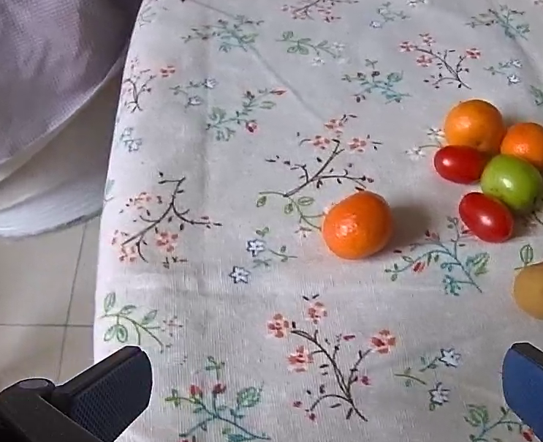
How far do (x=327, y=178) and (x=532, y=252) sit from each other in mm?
113

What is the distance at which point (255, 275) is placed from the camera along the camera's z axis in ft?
0.82

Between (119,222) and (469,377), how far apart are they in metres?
0.18

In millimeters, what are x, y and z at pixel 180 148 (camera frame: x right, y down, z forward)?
(-51, -40, 299)

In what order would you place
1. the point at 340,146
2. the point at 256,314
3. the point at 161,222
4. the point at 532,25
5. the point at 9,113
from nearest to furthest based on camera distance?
the point at 256,314 < the point at 161,222 < the point at 340,146 < the point at 532,25 < the point at 9,113

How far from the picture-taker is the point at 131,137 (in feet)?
1.01

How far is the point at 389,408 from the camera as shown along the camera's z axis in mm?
210

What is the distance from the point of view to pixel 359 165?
0.952 ft

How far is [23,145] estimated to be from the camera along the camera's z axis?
1.826ft

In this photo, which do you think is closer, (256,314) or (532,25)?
(256,314)

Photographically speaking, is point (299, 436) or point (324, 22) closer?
point (299, 436)

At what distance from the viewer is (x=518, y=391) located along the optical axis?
12.1cm

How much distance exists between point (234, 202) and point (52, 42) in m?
0.35

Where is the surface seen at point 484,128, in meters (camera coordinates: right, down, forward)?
(0.112, -0.049, 0.271)

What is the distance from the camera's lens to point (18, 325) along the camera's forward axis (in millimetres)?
609

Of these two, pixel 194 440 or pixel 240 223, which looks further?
pixel 240 223

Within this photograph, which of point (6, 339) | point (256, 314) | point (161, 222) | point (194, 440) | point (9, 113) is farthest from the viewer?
point (6, 339)

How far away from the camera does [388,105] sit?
317 millimetres

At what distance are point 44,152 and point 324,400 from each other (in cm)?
50.0

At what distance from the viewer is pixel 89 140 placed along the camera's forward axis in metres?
0.62

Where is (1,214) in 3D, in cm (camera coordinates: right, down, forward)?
(-35.4, -0.9, 65.4)

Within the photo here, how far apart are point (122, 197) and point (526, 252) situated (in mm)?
210

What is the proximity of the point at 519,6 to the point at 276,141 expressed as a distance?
0.24 meters
